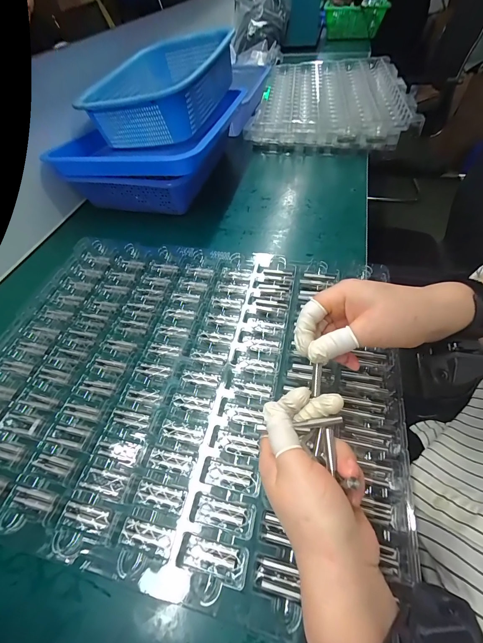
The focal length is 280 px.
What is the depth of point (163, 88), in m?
0.515
